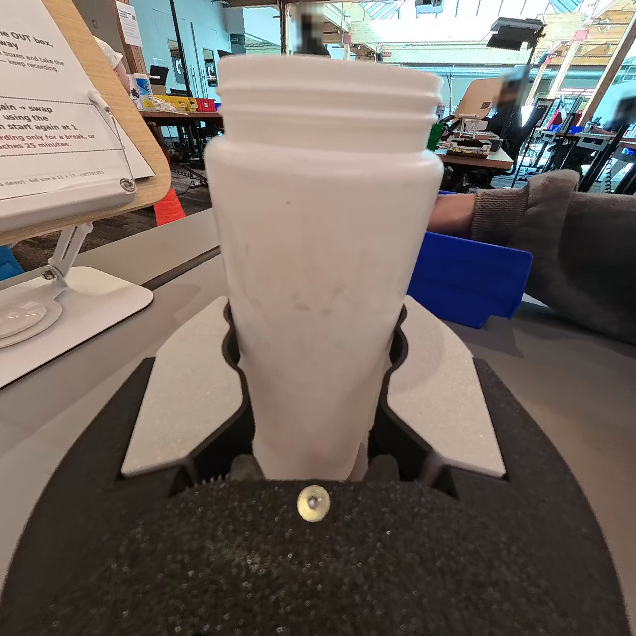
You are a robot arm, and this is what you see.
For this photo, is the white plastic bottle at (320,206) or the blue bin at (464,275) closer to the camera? It looks like the white plastic bottle is nearer.
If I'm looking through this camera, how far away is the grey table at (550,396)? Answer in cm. 24.1 cm, roughly.
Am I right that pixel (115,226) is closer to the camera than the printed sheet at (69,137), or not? No
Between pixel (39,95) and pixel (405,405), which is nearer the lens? Pixel (405,405) sits closer.
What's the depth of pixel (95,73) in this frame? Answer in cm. Around 24.9 cm.
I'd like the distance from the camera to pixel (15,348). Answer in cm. It's roughly 24.7 cm from the lens.
